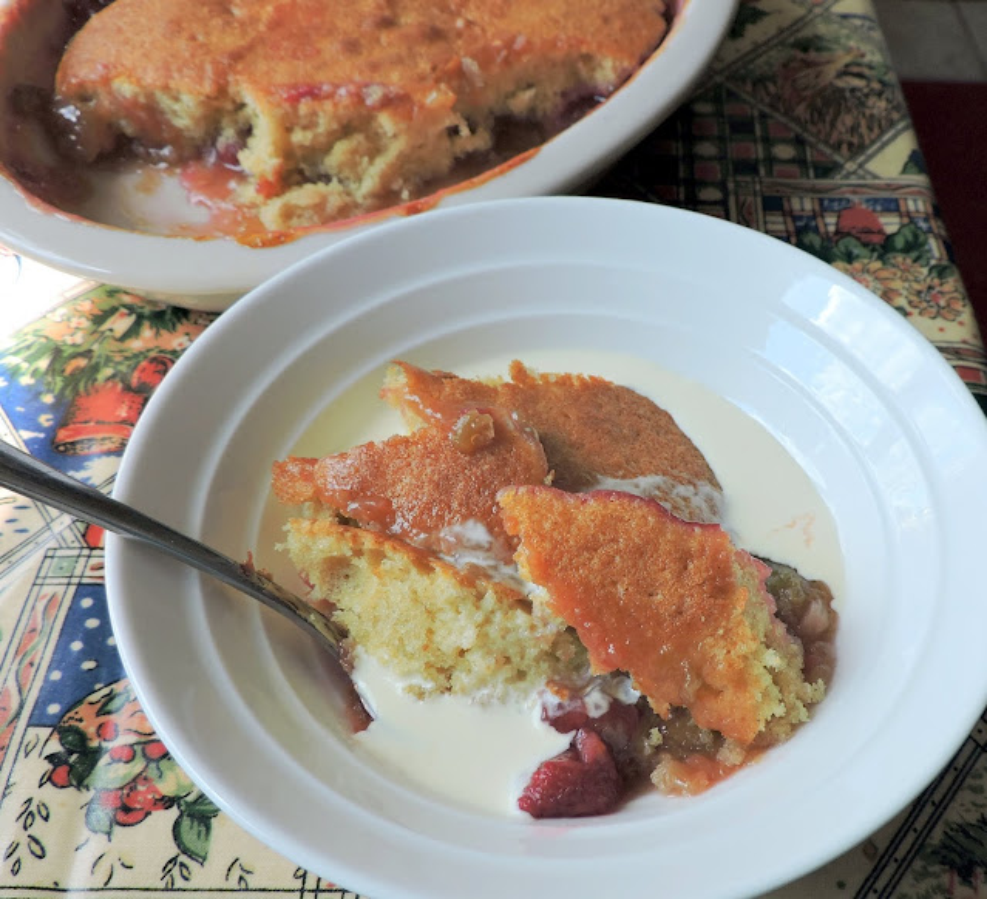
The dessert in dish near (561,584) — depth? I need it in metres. approximately 0.294 m
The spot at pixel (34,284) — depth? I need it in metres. approximately 0.431 m
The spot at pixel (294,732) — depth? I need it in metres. approximately 0.293 m
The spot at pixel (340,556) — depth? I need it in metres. approximately 0.323 m
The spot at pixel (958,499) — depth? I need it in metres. approximately 0.301 m
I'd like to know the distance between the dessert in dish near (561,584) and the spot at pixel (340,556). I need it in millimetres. approximately 57 mm
